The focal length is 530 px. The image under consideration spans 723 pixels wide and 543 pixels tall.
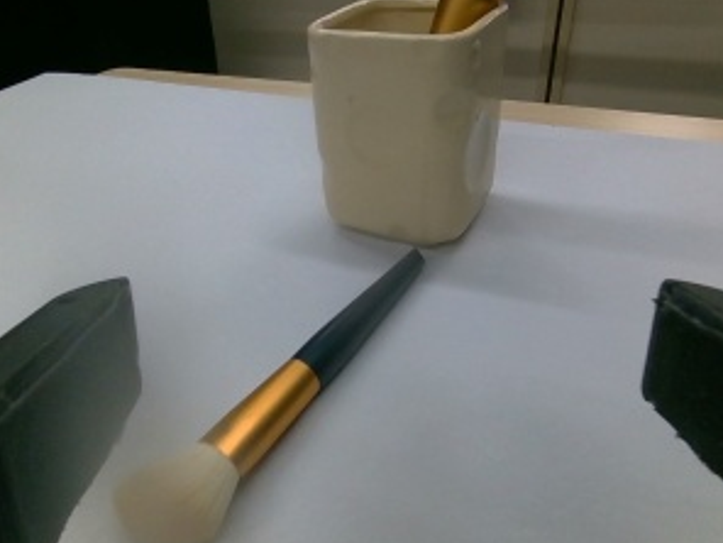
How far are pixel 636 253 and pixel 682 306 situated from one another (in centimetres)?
20.3

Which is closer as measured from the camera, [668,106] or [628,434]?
[628,434]

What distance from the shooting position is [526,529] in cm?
16.1

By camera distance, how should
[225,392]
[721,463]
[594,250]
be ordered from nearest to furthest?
1. [721,463]
2. [225,392]
3. [594,250]

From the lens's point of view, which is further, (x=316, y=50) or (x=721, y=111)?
(x=721, y=111)

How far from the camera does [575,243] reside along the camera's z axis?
0.905 ft

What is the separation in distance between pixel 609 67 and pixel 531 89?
0.646 ft

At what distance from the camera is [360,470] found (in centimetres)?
17.9

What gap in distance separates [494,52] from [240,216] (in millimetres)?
167

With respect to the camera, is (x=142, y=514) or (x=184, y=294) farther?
(x=184, y=294)

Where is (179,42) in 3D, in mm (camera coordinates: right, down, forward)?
(-444, -557, 1262)

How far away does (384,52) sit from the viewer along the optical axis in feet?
0.738

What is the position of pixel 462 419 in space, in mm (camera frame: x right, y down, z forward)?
(36, 53, 194)

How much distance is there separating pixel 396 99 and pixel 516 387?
131mm

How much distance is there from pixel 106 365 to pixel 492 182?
26.4 centimetres

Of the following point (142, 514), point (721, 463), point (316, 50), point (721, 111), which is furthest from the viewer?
point (721, 111)

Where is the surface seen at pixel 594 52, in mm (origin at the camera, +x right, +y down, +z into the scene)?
(596, -560, 1364)

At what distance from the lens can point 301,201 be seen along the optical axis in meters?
0.327

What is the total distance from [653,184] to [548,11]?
1228mm

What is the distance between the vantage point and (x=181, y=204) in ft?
1.102

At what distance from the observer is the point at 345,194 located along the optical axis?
0.921 ft

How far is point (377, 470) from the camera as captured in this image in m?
0.179

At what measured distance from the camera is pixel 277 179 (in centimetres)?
35.4
